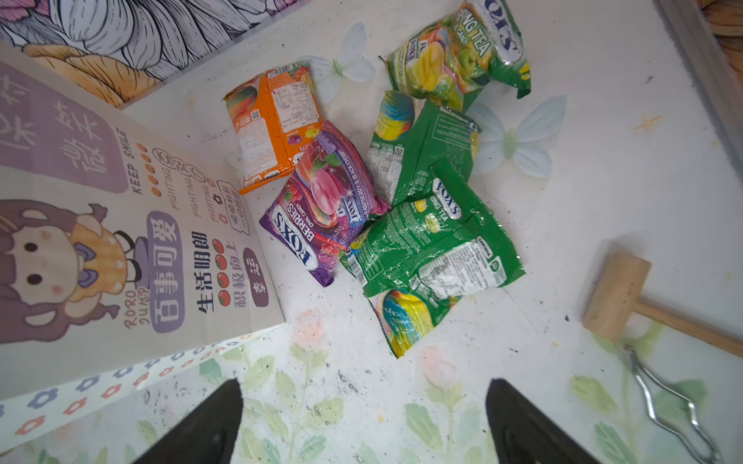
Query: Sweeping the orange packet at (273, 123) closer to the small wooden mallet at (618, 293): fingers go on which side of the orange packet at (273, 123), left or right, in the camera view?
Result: Left.
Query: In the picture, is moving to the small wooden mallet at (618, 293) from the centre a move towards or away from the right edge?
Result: Towards.
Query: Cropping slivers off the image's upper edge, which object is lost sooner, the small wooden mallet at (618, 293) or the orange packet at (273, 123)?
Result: The orange packet.
